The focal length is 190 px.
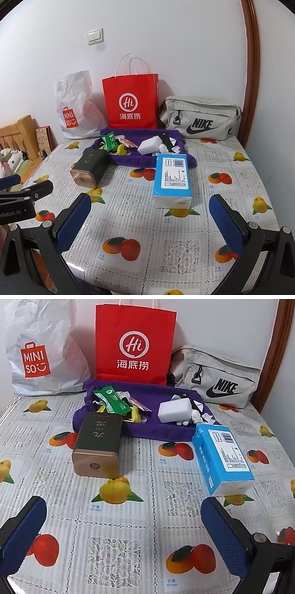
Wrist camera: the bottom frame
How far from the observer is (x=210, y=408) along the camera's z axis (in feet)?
1.98

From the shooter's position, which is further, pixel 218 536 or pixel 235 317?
pixel 235 317

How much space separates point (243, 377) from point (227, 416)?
0.17 meters

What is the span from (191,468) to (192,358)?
1.210ft

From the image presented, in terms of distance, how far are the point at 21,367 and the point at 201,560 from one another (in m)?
0.63

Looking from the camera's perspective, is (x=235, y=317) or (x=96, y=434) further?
(x=235, y=317)

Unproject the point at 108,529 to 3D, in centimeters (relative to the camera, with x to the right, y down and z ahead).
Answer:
(-5.9, 13.2, 26.8)

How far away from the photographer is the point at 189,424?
488mm

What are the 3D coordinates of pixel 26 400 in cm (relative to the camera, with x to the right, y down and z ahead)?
(-36.6, -14.1, 47.2)

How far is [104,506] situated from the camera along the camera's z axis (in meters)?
0.30

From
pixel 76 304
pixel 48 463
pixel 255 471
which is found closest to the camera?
pixel 48 463

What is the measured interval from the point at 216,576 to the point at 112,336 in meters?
0.61

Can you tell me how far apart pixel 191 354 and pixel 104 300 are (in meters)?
0.34

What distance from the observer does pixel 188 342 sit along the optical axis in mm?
605

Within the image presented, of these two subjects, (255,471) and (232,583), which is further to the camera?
(255,471)

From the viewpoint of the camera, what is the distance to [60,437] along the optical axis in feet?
1.28

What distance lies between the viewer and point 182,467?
39.2 centimetres

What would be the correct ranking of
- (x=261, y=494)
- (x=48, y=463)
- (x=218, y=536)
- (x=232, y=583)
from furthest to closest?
(x=261, y=494), (x=48, y=463), (x=232, y=583), (x=218, y=536)

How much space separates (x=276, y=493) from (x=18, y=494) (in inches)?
22.33

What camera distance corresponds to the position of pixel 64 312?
34.1cm

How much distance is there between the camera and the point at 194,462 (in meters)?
0.41

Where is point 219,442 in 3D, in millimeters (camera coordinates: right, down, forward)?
(152, -9, 375)

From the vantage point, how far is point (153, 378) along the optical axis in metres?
0.56
